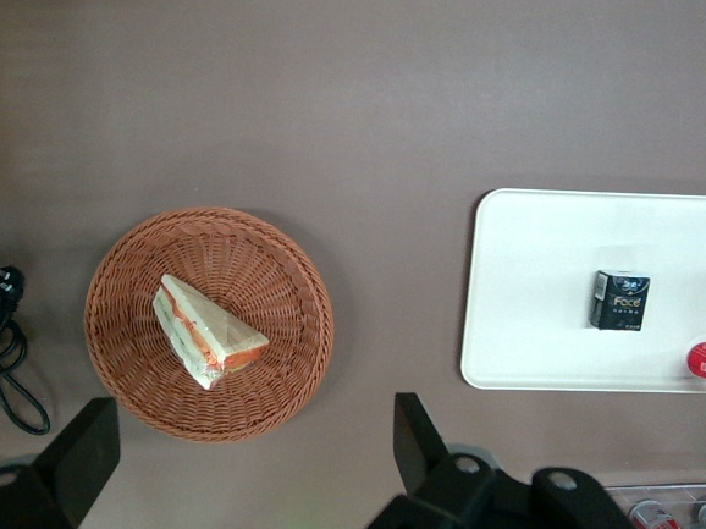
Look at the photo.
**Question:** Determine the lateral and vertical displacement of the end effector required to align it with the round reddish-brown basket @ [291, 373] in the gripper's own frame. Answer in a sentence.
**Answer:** Move 20 millimeters to the left and 180 millimeters down.

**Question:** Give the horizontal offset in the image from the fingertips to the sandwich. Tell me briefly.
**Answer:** 106 millimeters to the left, roughly.

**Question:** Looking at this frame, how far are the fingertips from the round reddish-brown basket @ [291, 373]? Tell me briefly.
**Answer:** 448 millimeters from the fingertips.

